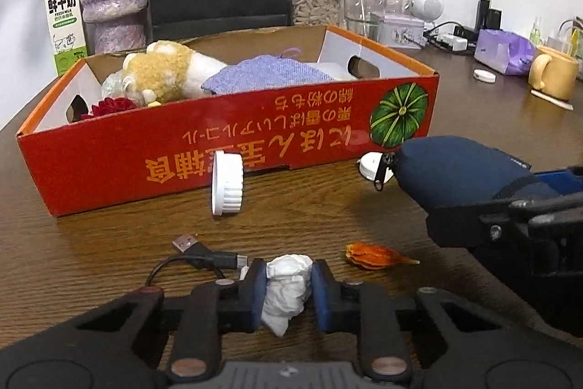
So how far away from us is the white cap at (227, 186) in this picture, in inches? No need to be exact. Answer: 8 inches
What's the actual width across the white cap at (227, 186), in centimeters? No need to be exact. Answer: 2 centimeters
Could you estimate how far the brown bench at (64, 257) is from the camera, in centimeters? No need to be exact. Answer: 19 centimeters
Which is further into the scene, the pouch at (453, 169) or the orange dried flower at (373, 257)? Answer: the orange dried flower
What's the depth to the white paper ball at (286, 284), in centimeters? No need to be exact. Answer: 14 centimeters
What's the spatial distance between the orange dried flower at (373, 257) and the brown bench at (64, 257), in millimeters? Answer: 198 millimeters
